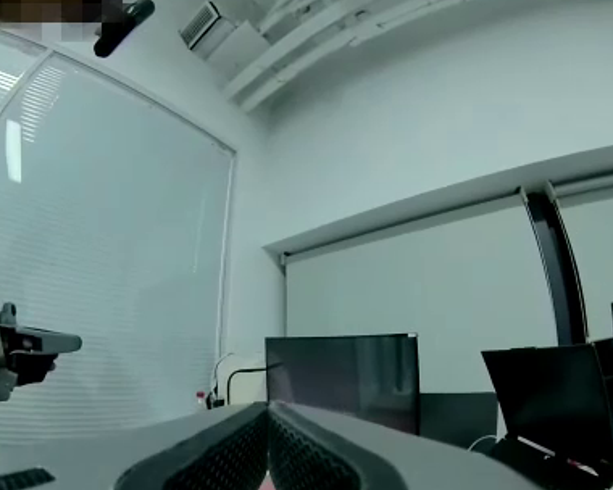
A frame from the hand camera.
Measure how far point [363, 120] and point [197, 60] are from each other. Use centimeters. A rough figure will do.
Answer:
120
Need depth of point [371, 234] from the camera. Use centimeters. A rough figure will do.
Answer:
125
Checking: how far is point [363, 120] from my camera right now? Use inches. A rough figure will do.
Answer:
53
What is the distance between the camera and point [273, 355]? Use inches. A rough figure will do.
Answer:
37
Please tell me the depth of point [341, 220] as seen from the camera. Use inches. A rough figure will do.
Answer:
48
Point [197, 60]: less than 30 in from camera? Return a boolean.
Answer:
False
